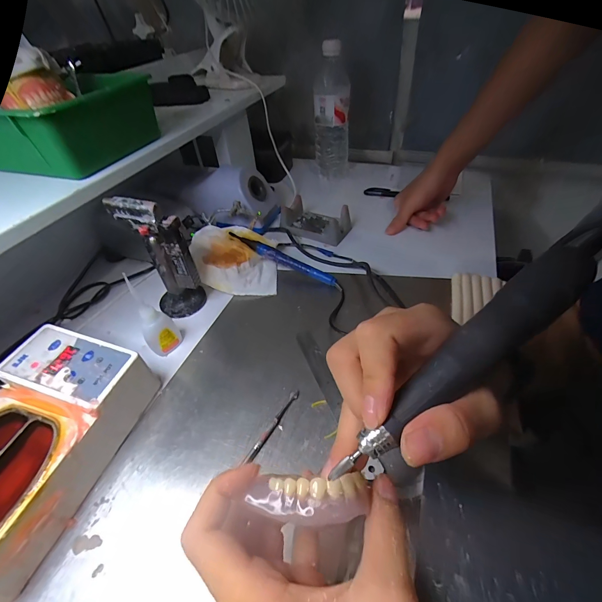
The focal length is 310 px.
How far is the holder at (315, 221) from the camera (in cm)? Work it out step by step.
Edge pixels: (281, 212), (351, 228)
Real span ≈ 11.9 cm
Apparent span = √((351 - 281)² + (228 - 212)²) = 72 px
Depth = focal length · real span / apparent span = 310 · 11.9 / 72 = 51.2 cm
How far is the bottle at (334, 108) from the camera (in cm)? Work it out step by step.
Edge pixels: (332, 39), (331, 177)
Real span ≈ 27.4 cm
Apparent span = √((332 - 331)² + (177 - 39)²) = 138 px
Depth = focal length · real span / apparent span = 310 · 27.4 / 138 = 61.6 cm
